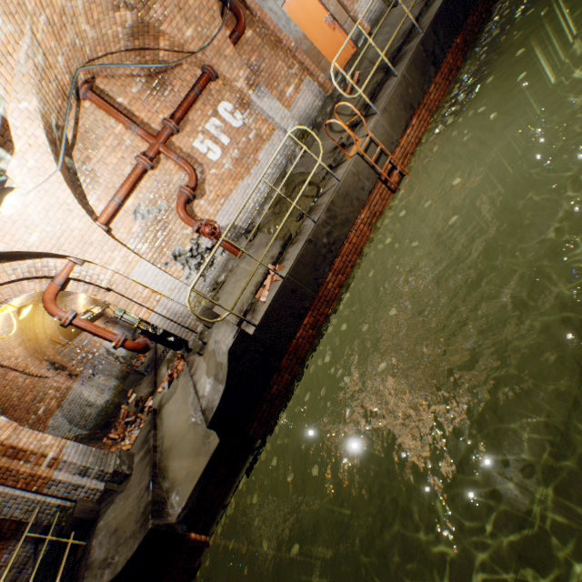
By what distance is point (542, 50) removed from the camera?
8203 millimetres

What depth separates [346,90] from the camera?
7.70m

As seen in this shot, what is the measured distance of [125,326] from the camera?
22719 millimetres

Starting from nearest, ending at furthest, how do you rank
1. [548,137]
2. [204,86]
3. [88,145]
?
[88,145] < [204,86] < [548,137]

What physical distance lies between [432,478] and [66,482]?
7536mm

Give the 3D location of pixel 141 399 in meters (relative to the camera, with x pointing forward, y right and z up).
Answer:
(10.12, -5.20, -3.78)

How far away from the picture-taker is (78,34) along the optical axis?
15.3 feet

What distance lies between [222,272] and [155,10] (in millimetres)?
5000

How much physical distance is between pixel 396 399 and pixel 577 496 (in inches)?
121

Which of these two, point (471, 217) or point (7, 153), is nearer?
point (7, 153)

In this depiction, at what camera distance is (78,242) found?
556 cm

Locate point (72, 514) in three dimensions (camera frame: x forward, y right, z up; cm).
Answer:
(575, -432, -441)

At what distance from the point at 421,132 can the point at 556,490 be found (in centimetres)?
727

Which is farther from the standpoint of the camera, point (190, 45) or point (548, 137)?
point (548, 137)

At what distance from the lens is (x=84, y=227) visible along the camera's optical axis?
556cm

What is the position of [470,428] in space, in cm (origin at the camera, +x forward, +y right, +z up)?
(605, 373, -286)

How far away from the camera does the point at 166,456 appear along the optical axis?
5.96 m

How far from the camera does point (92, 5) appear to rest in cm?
445

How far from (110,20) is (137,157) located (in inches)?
83.3

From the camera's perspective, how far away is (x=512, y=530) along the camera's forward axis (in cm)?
499

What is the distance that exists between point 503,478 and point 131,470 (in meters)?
7.66

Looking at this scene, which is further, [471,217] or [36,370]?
[36,370]

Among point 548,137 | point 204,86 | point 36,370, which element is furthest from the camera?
point 36,370
